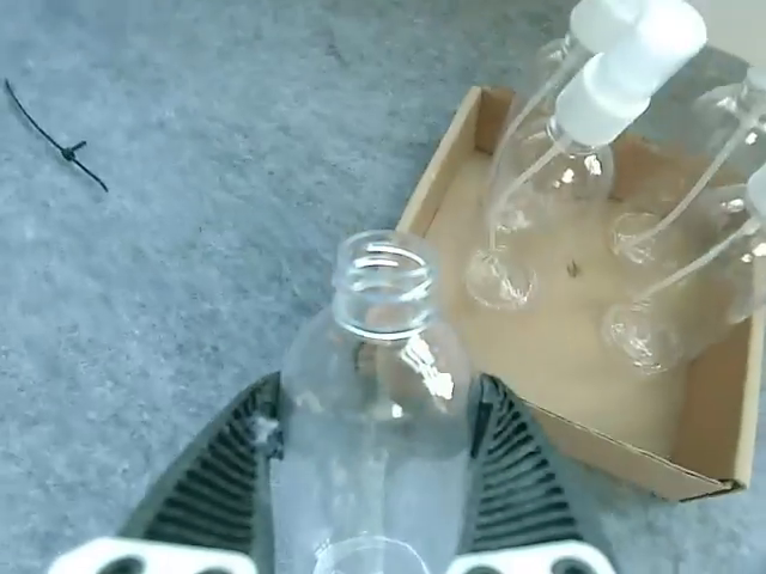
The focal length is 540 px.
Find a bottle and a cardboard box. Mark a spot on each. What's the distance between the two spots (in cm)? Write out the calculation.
Bottle: pixel (378, 376), depth ≈ 10.8 cm
Cardboard box: pixel (674, 433), depth ≈ 23.6 cm
Offset across the image ≈ 13.2 cm
Depth offset = 23.6 − 10.8 = 12.8 cm
Total distance = √(offset across the image² + depth offset²) = √(13.2² + 12.8²) = 18.4 cm
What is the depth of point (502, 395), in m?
0.115
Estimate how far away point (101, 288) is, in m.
0.250
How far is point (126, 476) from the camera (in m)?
0.211
